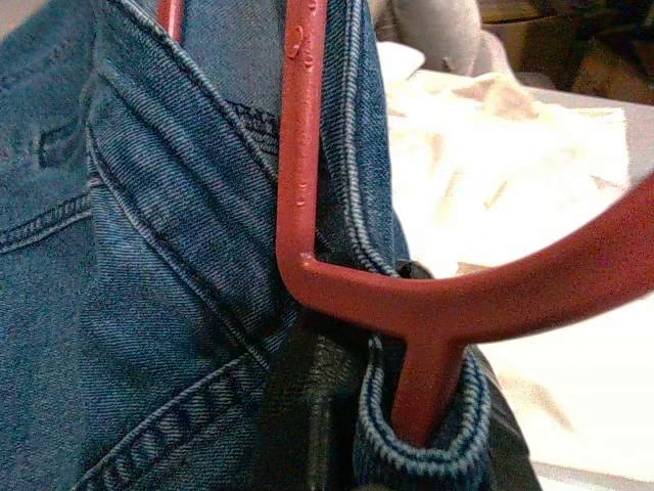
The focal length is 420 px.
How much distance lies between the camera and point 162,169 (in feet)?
0.28

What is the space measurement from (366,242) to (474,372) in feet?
0.09

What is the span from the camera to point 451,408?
58 mm

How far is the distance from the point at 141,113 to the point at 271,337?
54 millimetres

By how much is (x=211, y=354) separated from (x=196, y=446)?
0.02 m

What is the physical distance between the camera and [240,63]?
0.296 ft

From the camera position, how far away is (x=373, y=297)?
0.06m

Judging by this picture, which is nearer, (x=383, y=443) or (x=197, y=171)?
(x=383, y=443)

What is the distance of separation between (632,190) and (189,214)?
0.250ft

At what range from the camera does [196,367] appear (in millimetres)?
86

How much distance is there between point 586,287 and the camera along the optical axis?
0.06m

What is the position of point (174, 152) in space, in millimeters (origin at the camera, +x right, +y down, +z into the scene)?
(-32, -19, 86)

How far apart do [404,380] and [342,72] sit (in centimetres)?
5.4

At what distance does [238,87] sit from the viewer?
8.9 centimetres

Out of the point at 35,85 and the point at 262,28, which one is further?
the point at 35,85

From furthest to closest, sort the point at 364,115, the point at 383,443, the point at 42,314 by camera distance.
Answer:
the point at 42,314, the point at 364,115, the point at 383,443

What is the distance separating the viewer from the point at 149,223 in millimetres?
86

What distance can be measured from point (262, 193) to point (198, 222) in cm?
1.5

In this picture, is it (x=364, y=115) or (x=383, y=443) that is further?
(x=364, y=115)

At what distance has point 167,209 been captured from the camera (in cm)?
8.6

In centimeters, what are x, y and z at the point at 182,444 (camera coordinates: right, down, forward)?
(-3.0, 4.1, 8.5)

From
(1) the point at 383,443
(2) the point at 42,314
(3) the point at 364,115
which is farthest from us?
(2) the point at 42,314

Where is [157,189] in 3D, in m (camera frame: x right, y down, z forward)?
(-0.036, -0.011, 0.086)
